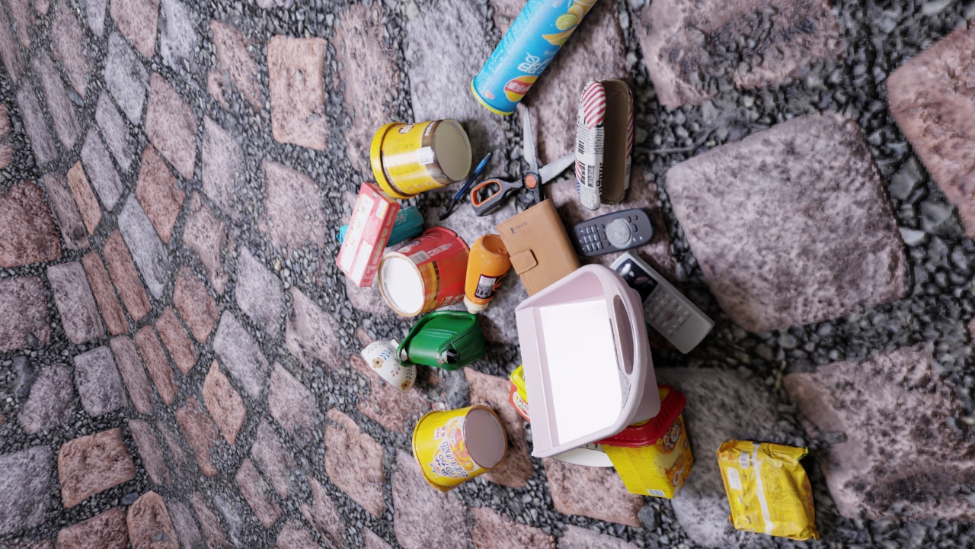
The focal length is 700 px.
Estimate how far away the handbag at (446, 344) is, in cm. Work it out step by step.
Edge pixels: (396, 348), (485, 348)
Actual size across the line of sight: about 14.7 cm
Apparent size = 485 - 396 = 89 px
Depth = focal length * actual size / apparent size = 700 * 14.7 / 89 = 115.6 cm
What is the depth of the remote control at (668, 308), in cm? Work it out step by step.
Edge pixels: (613, 262), (701, 341)
Actual size across the line of sight: about 15.4 cm
Apparent size = sqrt((701 - 613)^2 + (341 - 262)^2) = 118 px
Depth = focal length * actual size / apparent size = 700 * 15.4 / 118 = 91.4 cm
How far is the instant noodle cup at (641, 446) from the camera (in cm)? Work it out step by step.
Edge pixels: (612, 464), (685, 397)
Actual size across the line of sight: about 13.4 cm
Apparent size = sqrt((685 - 612)^2 + (464 - 397)^2) = 99 px
Depth = focal length * actual size / apparent size = 700 * 13.4 / 99 = 94.7 cm
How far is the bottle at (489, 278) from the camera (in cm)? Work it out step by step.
Edge pixels: (489, 234), (477, 313)
Actual size across the line of sight: about 12.4 cm
Apparent size = sqrt((489 - 477)^2 + (313 - 234)^2) = 80 px
Depth = focal length * actual size / apparent size = 700 * 12.4 / 80 = 108.5 cm
